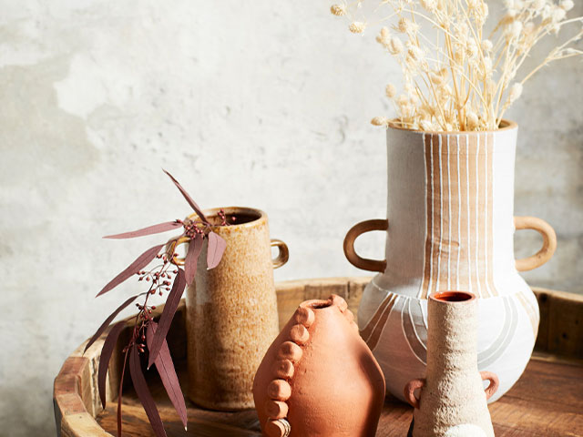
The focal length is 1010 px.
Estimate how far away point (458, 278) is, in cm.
119.9
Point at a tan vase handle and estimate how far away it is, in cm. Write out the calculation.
Pixel: (547, 242)
Endpoints: (535, 217), (536, 267)
Apparent size = √((536 - 535)² + (267 - 217)²) = 50 px
Physical size ≈ 6.3 cm
Depth = focal length · physical size / apparent size = 1010 · 6.3 / 50 = 127.3 cm
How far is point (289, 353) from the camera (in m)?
1.08
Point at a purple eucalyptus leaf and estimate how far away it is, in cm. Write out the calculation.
Pixel: (168, 373)
Endpoints: (149, 323), (185, 428)
Apparent size = √((185 - 149)² + (428 - 323)²) = 111 px
Physical size ≈ 11.6 cm
Depth = focal length · physical size / apparent size = 1010 · 11.6 / 111 = 105.5 cm
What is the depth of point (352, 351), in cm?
109.6
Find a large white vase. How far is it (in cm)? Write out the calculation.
Pixel: (451, 252)
Endpoints: (402, 397), (456, 132)
Apparent size = √((456 - 402)² + (397 - 132)²) = 270 px
Physical size ≈ 32.2 cm
Depth = focal length · physical size / apparent size = 1010 · 32.2 / 270 = 120.5 cm
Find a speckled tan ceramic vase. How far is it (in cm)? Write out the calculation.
Pixel: (231, 312)
Endpoints: (215, 409), (250, 208)
Apparent size = √((250 - 215)² + (409 - 208)²) = 204 px
Physical size ≈ 25.1 cm
Depth = focal length · physical size / apparent size = 1010 · 25.1 / 204 = 124.3 cm
